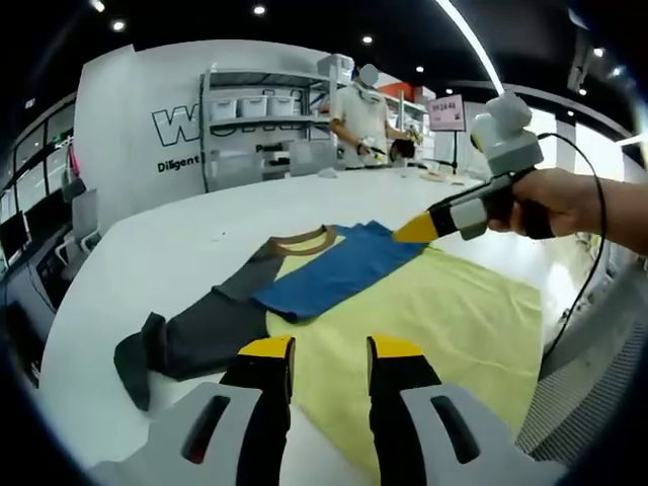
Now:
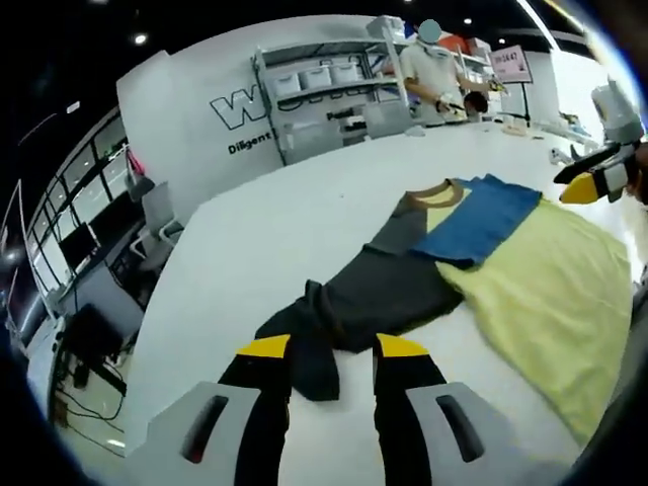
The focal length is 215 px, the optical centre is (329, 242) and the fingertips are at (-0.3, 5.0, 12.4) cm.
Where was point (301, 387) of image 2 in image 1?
[131, 396]
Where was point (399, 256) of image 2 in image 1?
[239, 302]
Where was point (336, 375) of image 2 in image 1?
[148, 393]
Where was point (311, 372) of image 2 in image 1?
[130, 387]
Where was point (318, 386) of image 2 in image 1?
[137, 398]
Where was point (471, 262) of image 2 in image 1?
[295, 317]
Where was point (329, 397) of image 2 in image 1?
[142, 408]
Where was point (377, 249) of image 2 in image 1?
[222, 293]
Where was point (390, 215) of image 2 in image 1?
[248, 259]
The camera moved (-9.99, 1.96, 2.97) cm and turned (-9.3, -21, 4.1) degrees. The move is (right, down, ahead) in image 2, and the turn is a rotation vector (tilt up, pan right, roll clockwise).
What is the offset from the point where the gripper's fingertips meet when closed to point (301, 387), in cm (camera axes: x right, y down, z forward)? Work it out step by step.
In image 1: (131, 396)
Lens distortion: too large to triangulate
Depth ≈ 14.1 cm
Right of the camera ≈ -2.2 cm
Down from the camera ≈ 11.4 cm
Offset = (right, down, depth) - fingertips = (-2.2, 11.4, 14.1) - (-0.3, 5.0, 12.4) = (-1.9, 6.4, 1.7) cm
Between the fingers? no
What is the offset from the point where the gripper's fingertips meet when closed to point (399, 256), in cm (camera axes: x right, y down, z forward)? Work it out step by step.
In image 1: (239, 302)
Lens distortion: too large to triangulate
Depth ≈ 25.2 cm
Right of the camera ≈ 8.6 cm
Down from the camera ≈ 1.7 cm
Offset = (right, down, depth) - fingertips = (8.6, 1.7, 25.2) - (-0.3, 5.0, 12.4) = (8.9, -3.3, 12.8) cm
Between the fingers? no
